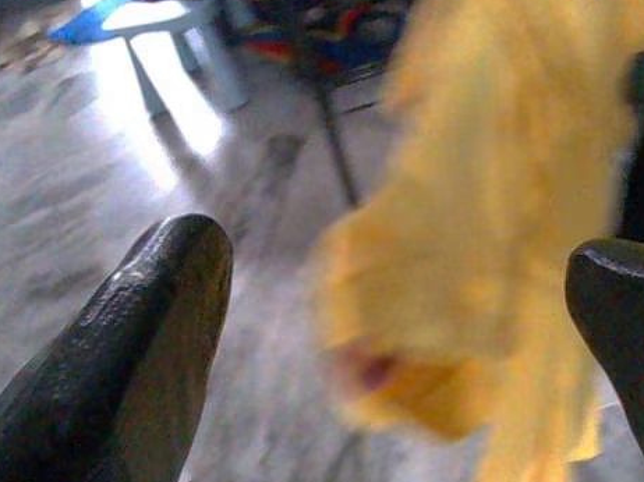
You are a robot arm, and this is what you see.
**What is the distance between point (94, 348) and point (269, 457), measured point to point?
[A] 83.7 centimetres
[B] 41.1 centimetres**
A

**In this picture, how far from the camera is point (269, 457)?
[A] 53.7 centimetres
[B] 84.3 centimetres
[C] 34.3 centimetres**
B

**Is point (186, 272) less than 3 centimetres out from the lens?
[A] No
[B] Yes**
A

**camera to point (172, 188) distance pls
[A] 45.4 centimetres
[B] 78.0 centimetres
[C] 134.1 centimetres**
C

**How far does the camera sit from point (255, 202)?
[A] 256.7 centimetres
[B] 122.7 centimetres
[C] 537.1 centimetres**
B

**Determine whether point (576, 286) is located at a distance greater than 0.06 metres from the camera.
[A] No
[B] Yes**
B

